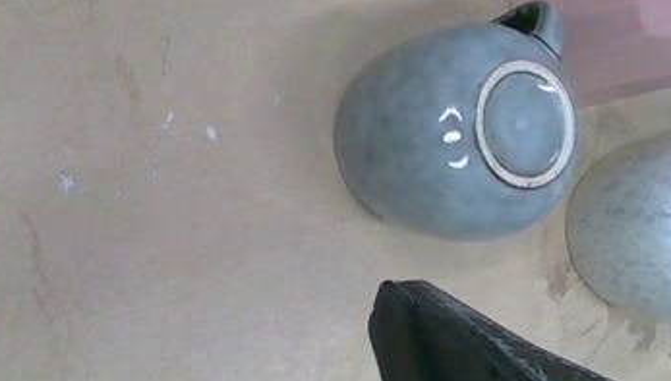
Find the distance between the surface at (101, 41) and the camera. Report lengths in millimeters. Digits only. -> 356
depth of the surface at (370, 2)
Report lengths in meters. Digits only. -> 0.428
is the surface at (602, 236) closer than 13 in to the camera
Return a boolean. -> False
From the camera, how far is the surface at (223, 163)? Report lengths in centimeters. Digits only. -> 38.3
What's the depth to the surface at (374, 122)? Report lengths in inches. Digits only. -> 14.6
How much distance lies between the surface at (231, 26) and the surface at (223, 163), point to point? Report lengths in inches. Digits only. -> 2.6
